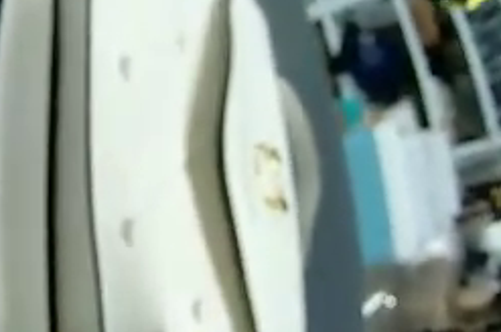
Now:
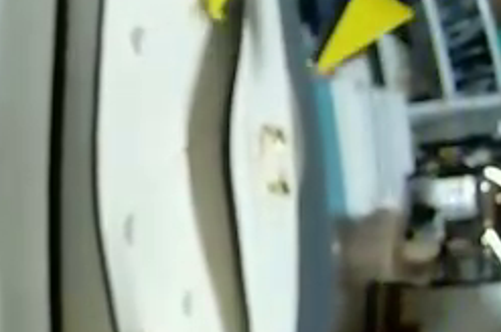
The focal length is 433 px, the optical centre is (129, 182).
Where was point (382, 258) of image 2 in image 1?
[435, 307]
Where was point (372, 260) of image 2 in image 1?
[425, 310]
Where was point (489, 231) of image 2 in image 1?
out of view
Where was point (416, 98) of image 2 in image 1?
[462, 138]
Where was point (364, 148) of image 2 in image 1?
[409, 194]
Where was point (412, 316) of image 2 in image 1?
out of view
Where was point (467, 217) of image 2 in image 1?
out of view
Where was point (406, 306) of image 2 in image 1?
out of view
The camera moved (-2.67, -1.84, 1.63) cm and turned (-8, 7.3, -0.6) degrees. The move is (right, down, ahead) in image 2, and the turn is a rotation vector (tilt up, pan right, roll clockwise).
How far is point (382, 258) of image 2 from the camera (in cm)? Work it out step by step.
Match in image 1: (435, 307)
Lens distortion: too large to triangulate
Estimated depth ~ 353.9 cm
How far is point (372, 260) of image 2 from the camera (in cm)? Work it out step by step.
Match in image 1: (425, 310)
Lens distortion: too large to triangulate
Estimated depth ~ 356.2 cm
